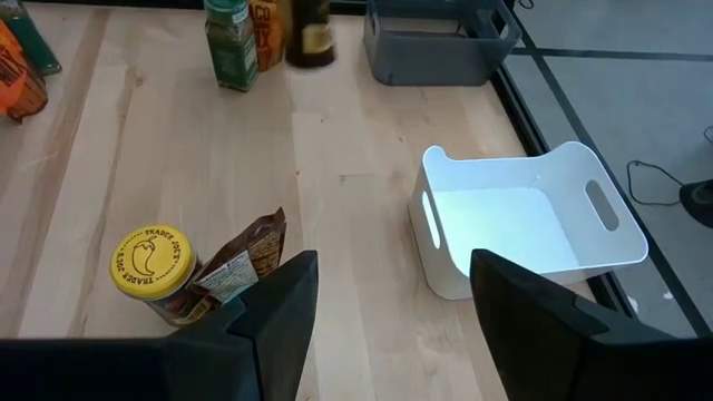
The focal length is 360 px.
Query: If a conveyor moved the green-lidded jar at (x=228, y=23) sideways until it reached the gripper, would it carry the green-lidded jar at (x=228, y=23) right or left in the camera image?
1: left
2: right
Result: 2
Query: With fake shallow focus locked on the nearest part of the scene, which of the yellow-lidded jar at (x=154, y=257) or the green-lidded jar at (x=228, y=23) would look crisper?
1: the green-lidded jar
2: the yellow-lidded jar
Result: 2
